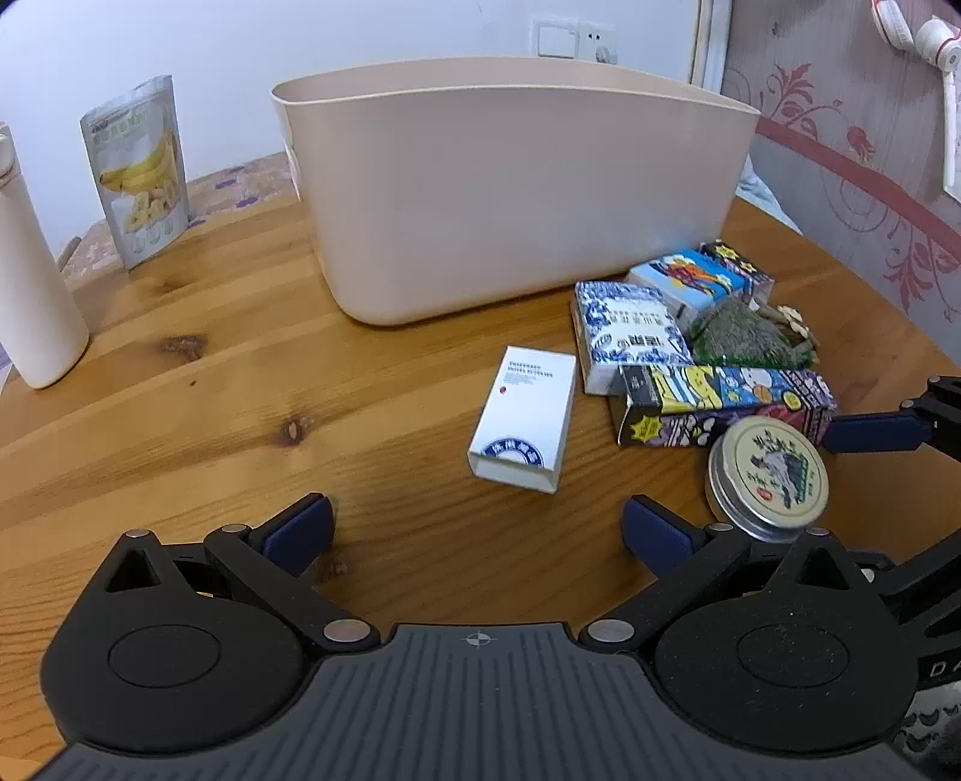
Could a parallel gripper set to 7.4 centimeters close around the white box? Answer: Yes
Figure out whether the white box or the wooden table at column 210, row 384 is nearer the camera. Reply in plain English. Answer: Of the wooden table and the white box, nearest the camera position is the white box.
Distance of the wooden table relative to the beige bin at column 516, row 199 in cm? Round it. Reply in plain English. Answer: As the crow flies, the beige bin to the wooden table is 17 centimeters.
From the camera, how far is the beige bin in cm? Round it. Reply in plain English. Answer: The z-distance from the camera to the beige bin is 19 centimeters.
